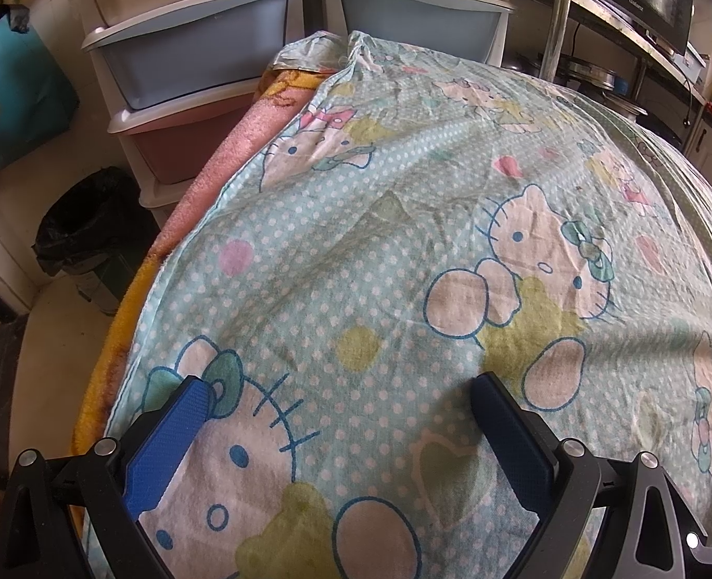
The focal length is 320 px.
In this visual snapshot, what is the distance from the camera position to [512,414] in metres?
0.082

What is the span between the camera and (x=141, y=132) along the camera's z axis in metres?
0.403

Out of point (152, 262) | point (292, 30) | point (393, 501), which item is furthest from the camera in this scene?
point (292, 30)

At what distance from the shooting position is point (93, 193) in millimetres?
593

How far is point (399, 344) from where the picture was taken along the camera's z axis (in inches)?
4.57

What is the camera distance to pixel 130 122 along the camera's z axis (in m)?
0.357

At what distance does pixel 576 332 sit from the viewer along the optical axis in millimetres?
116

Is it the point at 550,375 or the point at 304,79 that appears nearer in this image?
the point at 550,375

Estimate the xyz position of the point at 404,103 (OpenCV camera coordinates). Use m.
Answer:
(0.044, -0.160, 0.243)

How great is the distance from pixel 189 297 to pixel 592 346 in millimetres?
176

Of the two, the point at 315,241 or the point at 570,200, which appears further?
the point at 570,200

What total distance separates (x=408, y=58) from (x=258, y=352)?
1.358 ft

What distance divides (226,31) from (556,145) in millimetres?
443

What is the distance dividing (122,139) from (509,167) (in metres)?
0.607

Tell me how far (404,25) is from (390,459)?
0.567 metres

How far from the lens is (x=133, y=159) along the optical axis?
1.520 feet

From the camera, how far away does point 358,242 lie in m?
0.142

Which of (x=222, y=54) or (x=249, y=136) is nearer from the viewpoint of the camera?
(x=249, y=136)

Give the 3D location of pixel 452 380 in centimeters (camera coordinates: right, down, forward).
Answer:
(3.5, 3.2, 10.9)

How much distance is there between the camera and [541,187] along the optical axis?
177mm

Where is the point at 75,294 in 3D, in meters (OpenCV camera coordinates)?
(-0.948, 0.012, 0.779)

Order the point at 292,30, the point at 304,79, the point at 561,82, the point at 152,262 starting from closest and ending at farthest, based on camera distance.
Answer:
1. the point at 152,262
2. the point at 304,79
3. the point at 292,30
4. the point at 561,82

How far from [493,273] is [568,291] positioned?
1.64 inches
